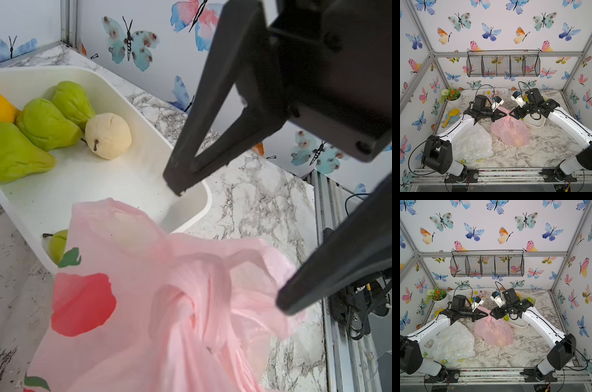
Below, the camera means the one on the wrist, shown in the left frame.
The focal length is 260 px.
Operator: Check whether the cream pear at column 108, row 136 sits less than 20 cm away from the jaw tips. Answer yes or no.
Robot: no
